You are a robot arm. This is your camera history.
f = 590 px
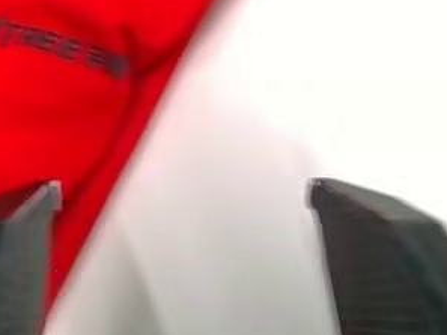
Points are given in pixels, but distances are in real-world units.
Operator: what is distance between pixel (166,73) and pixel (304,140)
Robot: About 4.5 cm.
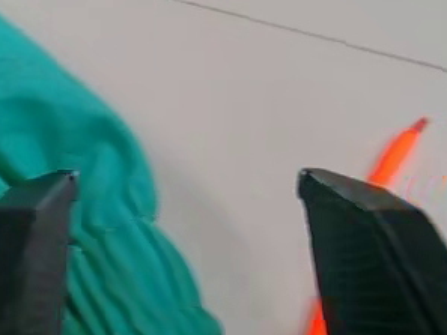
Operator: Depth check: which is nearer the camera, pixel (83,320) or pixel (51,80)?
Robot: Pixel (83,320).
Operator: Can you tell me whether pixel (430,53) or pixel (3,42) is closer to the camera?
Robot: Pixel (3,42).
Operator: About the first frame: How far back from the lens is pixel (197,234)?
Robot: About 14.0 cm.
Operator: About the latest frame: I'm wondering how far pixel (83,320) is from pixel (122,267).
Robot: About 1.2 cm.
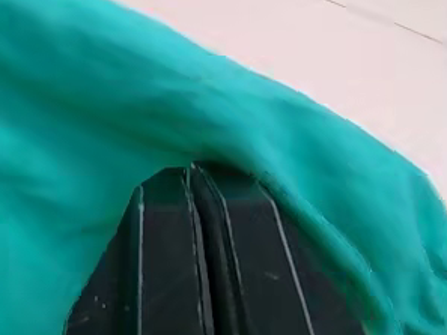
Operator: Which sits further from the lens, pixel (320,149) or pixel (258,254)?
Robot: Pixel (320,149).
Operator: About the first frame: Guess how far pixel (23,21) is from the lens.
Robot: About 18.1 cm.
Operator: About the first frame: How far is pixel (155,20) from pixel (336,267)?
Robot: About 9.3 cm.
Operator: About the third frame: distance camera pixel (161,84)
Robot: About 9.6 cm.
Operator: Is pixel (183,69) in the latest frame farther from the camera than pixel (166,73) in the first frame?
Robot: No.
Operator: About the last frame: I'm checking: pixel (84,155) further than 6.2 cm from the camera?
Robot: Yes.
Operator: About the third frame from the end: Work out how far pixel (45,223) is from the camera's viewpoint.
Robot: About 11.5 cm.
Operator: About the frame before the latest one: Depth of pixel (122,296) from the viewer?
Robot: About 10.2 cm.
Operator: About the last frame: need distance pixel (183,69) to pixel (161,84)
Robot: About 0.5 cm.
